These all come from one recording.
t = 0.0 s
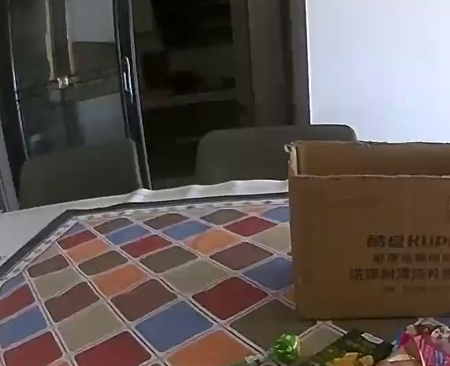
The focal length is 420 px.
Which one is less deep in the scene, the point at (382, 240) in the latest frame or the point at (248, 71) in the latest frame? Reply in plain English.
That's the point at (382, 240) in the latest frame.
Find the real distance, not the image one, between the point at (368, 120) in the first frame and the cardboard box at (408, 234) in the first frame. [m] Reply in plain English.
Estimated: 1.31 m.
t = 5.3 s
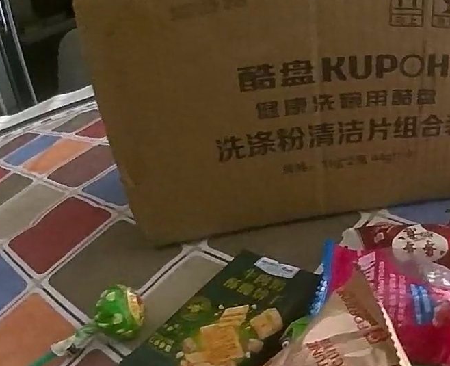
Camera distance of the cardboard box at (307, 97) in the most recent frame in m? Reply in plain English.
The cardboard box at (307, 97) in the most recent frame sits about 0.19 m away.
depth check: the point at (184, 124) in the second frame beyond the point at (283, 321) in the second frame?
yes
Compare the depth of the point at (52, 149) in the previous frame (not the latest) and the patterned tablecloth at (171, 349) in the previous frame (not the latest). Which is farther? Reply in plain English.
The point at (52, 149) in the previous frame (not the latest) is the farther one.
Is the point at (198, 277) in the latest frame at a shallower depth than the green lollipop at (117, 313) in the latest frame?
no
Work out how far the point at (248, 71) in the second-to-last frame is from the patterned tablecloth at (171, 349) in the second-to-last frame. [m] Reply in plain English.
I get 1.58 m.
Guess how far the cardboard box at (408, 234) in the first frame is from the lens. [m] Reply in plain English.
Depth: 0.34 m.
